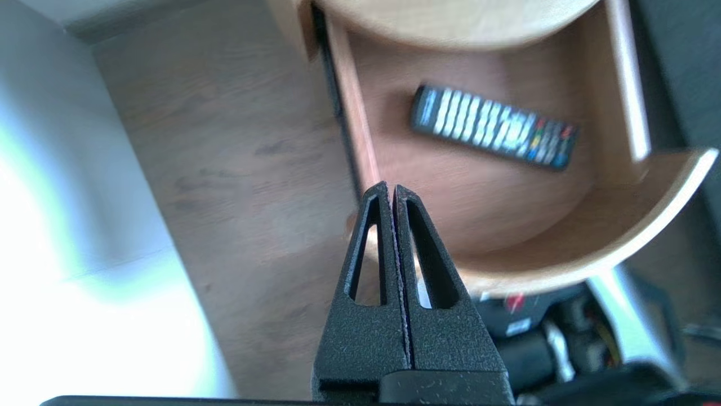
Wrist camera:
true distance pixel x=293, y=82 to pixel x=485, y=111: 62 cm.
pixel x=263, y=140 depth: 90 cm.
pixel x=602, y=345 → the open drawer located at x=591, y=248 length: 49 cm.
